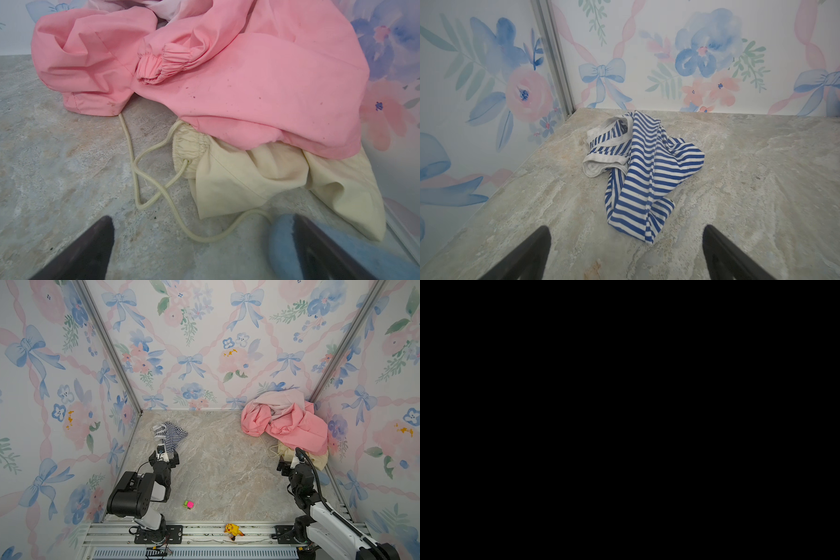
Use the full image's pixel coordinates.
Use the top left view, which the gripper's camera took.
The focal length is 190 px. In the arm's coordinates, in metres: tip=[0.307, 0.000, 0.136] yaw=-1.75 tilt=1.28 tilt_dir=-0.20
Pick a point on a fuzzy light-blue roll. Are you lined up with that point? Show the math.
Fuzzy light-blue roll: pixel (284, 244)
Spot straight below the gripper: (197, 277)
Gap right in the image ≈ 0.081 m
Gap up in the image ≈ 0.018 m
Image right, in the arm's axes = (cos(yaw), sin(yaw)) = (cos(-1.75), sin(-1.75)) = (-0.178, -0.984)
Image up, in the arm's axes = (-sin(yaw), cos(yaw)) = (0.984, -0.178)
Move = gap right × image right + gap up × image up = 0.081 × (-0.178, -0.984) + 0.018 × (0.984, -0.178) = (0.003, -0.083) m
New position = tip + move = (0.307, 0.000) + (0.003, -0.083) = (0.310, -0.083) m
Distance to move = √(0.003² + (-0.083)²) = 0.083 m
Lined up (within 0.02 m)? 0.083 ≥ 0.02, so no
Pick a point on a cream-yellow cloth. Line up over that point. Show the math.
Cream-yellow cloth: pixel (269, 181)
Spot straight below the gripper: (197, 277)
Gap right in the image ≈ 0.068 m
Gap up in the image ≈ 0.059 m
Image right, in the arm's axes = (cos(yaw), sin(yaw)) = (cos(-1.75), sin(-1.75)) = (-0.178, -0.984)
Image up, in the arm's axes = (-sin(yaw), cos(yaw)) = (0.984, -0.178)
Move = gap right × image right + gap up × image up = 0.068 × (-0.178, -0.984) + 0.059 × (0.984, -0.178) = (0.046, -0.077) m
New position = tip + move = (0.307, 0.000) + (0.046, -0.077) = (0.353, -0.077) m
Distance to move = √(0.046² + (-0.077)²) = 0.090 m
Lined up before the move (within 0.02 m)? 0.090 ≥ 0.02, so no
